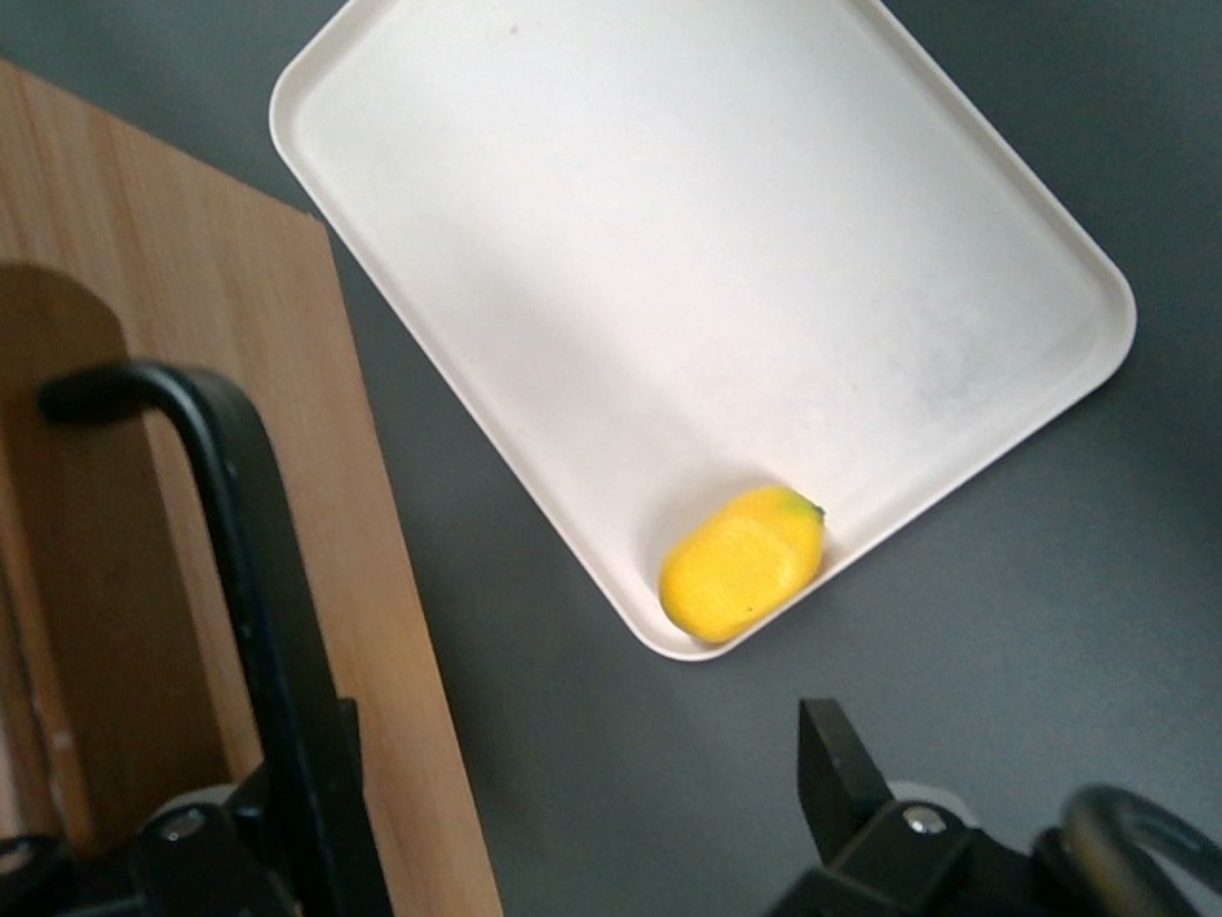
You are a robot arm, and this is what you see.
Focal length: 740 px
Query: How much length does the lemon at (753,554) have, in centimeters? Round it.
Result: Roughly 8 cm.
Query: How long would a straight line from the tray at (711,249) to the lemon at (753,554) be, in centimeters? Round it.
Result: About 15 cm, straight-line.
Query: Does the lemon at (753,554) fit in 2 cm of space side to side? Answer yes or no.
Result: no
